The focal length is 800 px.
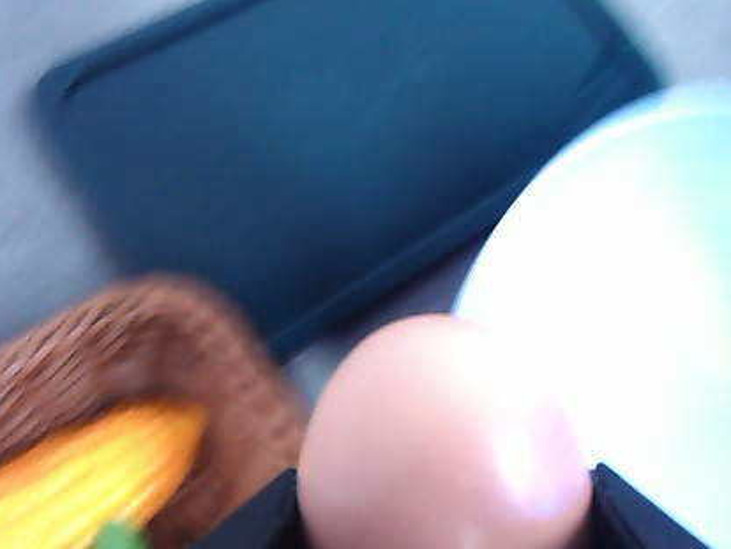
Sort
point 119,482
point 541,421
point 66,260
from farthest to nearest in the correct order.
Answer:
1. point 66,260
2. point 119,482
3. point 541,421

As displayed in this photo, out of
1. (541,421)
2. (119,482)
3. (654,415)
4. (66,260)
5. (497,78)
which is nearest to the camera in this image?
(541,421)

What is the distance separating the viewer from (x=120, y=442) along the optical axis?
0.28 m

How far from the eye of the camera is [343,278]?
35.6cm

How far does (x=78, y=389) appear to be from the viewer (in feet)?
0.97

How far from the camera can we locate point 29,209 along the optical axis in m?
0.36

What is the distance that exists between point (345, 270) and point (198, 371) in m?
0.09

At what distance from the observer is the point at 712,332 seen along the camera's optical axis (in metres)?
0.25

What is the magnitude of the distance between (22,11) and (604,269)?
0.974 feet

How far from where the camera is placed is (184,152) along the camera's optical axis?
0.37 m

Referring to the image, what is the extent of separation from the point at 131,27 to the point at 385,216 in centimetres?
14.7

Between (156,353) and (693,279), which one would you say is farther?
(156,353)

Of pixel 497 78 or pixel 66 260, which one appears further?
pixel 497 78

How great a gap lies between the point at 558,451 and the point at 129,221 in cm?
28.7

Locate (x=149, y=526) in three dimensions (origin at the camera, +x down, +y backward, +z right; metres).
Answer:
(0.093, -0.305, -0.079)

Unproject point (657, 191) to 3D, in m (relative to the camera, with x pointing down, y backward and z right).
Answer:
(-0.026, -0.243, 0.091)

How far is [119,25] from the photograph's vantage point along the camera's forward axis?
39.2cm

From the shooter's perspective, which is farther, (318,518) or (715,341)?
(715,341)

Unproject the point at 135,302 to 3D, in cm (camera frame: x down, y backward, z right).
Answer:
(1.0, -28.6, -7.8)

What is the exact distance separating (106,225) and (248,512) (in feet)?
0.88

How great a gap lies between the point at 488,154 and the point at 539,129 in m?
0.03

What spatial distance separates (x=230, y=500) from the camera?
0.31m

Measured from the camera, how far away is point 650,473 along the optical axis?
0.24m
